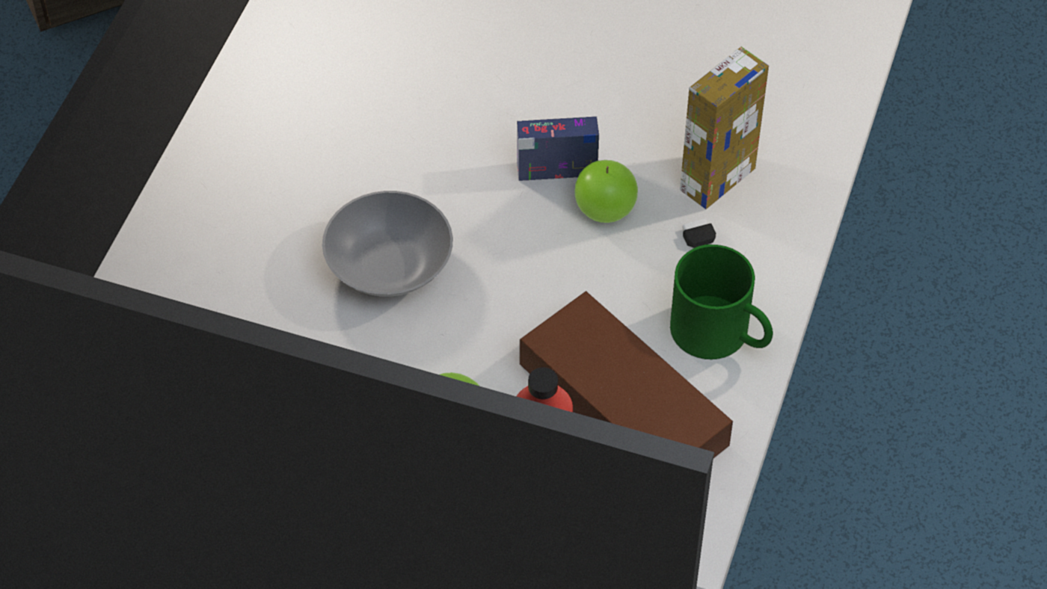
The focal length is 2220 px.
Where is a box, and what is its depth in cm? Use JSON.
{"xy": [556, 147], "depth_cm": 253.5}
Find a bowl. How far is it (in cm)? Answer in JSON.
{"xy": [387, 243], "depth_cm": 252.1}
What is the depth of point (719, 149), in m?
2.482
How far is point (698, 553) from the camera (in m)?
1.784
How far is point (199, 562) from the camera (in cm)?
208.9
